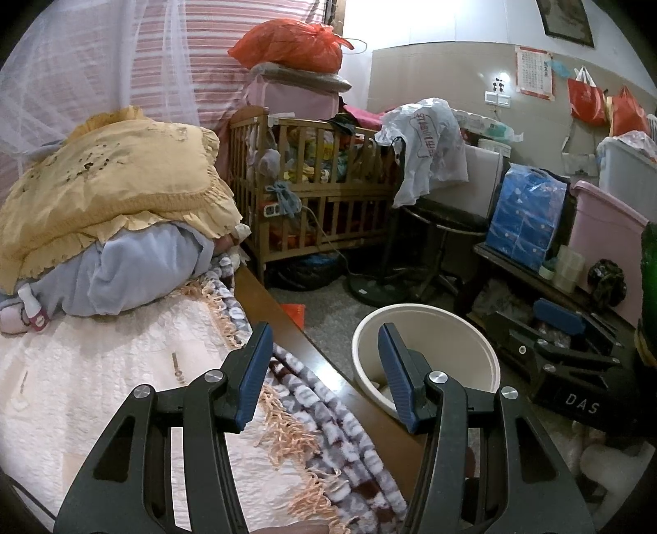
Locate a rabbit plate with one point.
This photo doesn't show any rabbit plate.
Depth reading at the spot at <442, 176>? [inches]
About 40.2 inches from the camera.
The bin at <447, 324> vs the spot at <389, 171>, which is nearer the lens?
The bin at <447, 324> is nearer the lens.
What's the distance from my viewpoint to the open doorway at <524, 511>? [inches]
I can't find the open doorway in this picture.
